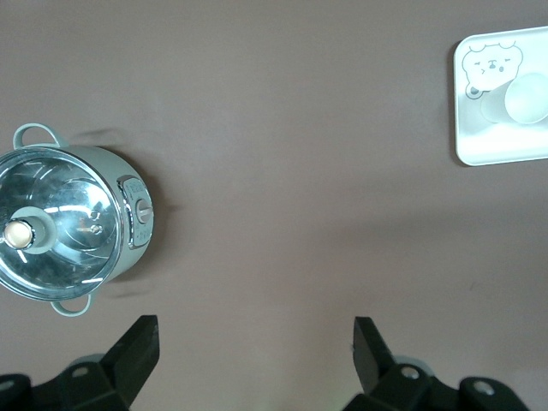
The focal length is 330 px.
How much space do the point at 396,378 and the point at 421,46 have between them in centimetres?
61.9

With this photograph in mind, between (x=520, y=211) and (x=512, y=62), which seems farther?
(x=520, y=211)

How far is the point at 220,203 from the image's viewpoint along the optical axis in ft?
2.058

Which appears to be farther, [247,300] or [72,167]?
[247,300]

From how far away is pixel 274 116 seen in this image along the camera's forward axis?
60.0 cm

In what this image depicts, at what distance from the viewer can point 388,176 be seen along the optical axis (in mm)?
610

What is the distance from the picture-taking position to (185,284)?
25.74 inches

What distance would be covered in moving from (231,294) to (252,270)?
0.212ft

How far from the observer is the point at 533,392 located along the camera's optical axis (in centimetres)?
66.3

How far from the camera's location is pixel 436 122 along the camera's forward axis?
0.593m

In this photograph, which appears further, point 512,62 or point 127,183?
point 512,62

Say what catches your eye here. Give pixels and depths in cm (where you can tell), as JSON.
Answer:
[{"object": "tray", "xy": [505, 145], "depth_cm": 59.2}, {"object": "glass lid", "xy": [73, 224]}]

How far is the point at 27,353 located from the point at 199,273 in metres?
0.410

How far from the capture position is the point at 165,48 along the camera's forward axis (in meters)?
0.588

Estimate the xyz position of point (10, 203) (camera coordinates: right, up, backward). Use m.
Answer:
(-0.432, 0.010, -0.534)

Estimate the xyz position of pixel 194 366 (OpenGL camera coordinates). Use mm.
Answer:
(-169, -323, -679)

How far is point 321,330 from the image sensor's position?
65.9cm

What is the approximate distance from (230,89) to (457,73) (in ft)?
1.315
